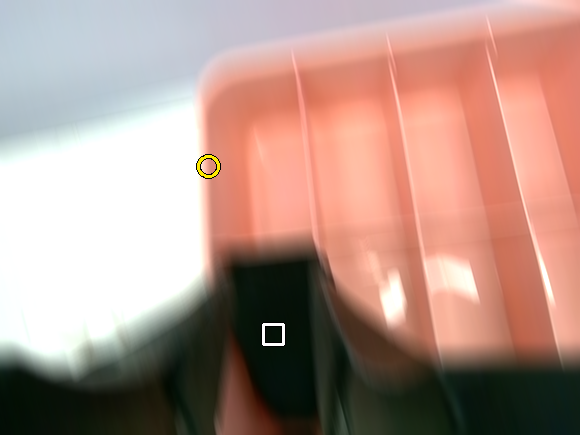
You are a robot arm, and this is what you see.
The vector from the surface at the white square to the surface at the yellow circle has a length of 0.108m.
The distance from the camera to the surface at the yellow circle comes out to 0.243m.
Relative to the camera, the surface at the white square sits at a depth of 0.240m.
